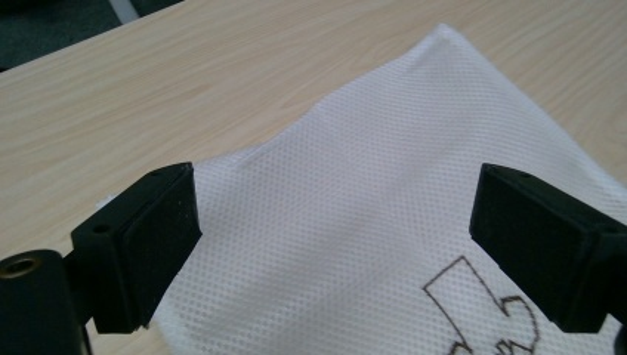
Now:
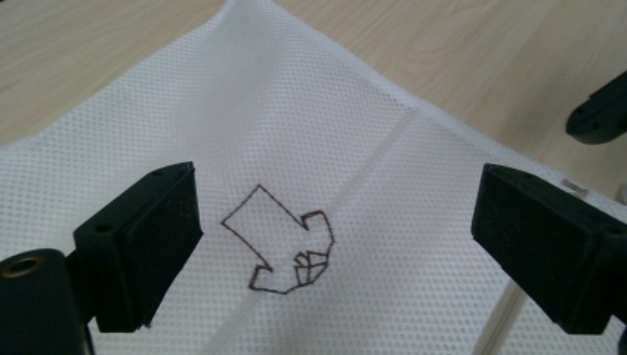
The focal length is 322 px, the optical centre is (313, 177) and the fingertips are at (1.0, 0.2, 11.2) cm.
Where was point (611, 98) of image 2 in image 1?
out of view
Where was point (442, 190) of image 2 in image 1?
out of view
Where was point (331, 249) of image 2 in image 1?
[537, 346]
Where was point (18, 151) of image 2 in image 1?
[231, 167]
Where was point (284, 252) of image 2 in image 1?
[484, 334]
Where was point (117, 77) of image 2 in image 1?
[314, 103]
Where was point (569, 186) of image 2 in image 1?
out of view
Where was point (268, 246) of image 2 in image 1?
[468, 324]
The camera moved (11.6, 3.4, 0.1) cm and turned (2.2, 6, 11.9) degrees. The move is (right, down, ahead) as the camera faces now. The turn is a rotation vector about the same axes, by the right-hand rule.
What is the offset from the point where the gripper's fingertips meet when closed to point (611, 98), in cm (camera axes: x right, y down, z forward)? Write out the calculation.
In image 1: out of view, so can't triangulate
Estimated depth ~ 15.8 cm
Right of the camera ~ 14.8 cm
Down from the camera ~ -3.9 cm
From the fingertips = (right, down, depth) - fingertips = (14.8, -3.9, 15.8) - (1.0, 0.2, 11.2) = (13.8, -4.1, 4.6) cm
If I closed now, would that point be between the fingertips? no
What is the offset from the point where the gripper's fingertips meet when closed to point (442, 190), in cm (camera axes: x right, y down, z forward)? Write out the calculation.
In image 1: out of view, so can't triangulate
Estimated depth ~ 21.2 cm
Right of the camera = (x - centre x) * depth / focal length = (442 - 313) * 21.2 / 322 = 8.5 cm
Down from the camera = (y - centre y) * depth / focal length = (190 - 177) * 21.2 / 322 = 0.9 cm
From the fingertips = (right, down, depth) - fingertips = (8.5, 0.9, 21.2) - (1.0, 0.2, 11.2) = (7.5, 0.7, 10.0) cm
If I closed now, would that point be between the fingertips? no
